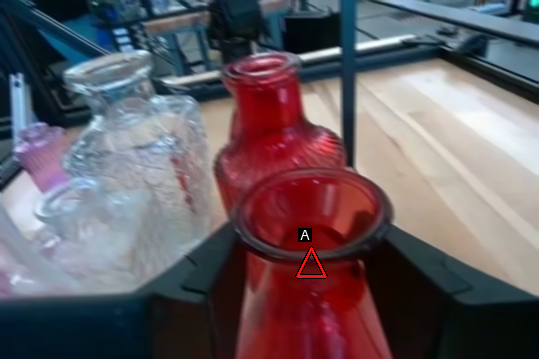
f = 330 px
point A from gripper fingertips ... 3.2 cm
